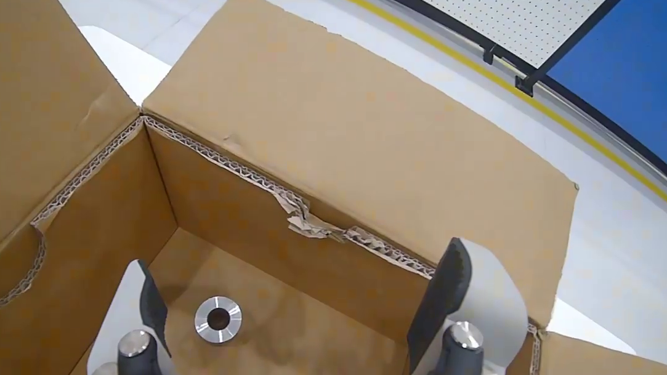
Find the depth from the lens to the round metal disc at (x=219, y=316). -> around 29.7 centimeters
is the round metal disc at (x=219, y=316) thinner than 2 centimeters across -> no
